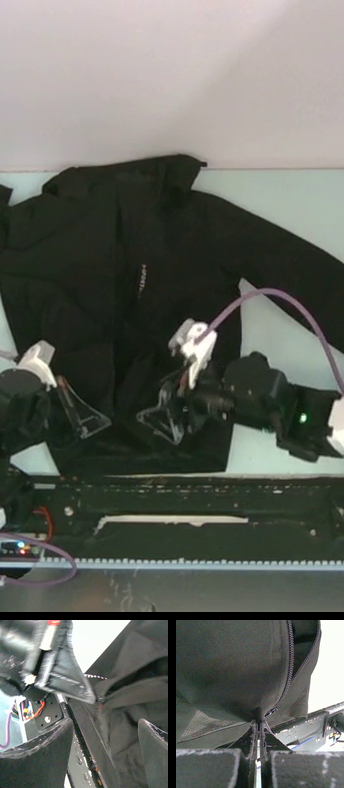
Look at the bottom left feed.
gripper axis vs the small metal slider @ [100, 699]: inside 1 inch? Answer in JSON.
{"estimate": false}
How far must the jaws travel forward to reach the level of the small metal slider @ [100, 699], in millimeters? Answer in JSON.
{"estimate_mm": 75}
